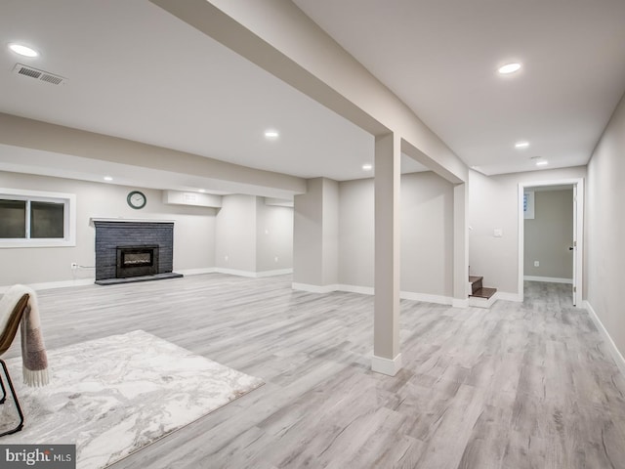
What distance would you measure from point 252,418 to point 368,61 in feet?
8.39

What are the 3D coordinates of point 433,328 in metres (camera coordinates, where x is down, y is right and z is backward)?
(1.22, 1.57, -4.09)

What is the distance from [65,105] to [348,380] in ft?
11.7

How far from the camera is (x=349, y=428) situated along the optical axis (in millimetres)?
1975

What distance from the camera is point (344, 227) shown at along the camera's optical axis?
6.87 metres

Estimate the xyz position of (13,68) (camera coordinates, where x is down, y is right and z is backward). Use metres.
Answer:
(-1.22, -2.20, -2.31)

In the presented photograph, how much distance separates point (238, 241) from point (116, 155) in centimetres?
539

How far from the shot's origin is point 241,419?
208cm

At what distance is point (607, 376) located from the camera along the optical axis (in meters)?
2.71

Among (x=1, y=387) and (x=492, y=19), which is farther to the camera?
(x=1, y=387)

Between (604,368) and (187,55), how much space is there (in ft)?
14.2

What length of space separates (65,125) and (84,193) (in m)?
4.40

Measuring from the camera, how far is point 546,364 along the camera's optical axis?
9.73ft

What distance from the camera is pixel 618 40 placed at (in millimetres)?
1936

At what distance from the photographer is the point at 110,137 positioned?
3.82m

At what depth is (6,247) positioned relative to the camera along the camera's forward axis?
242 inches

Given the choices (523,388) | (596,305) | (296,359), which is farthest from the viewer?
(596,305)

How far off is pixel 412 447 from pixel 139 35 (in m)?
2.92

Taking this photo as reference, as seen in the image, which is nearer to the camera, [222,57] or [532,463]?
[532,463]

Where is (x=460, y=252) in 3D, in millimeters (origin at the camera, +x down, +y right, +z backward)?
(299, 2449, -5207)

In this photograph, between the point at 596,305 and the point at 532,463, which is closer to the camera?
the point at 532,463

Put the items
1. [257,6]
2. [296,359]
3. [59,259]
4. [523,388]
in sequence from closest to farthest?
[257,6]
[523,388]
[296,359]
[59,259]

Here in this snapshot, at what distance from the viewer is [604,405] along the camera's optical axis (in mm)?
2258
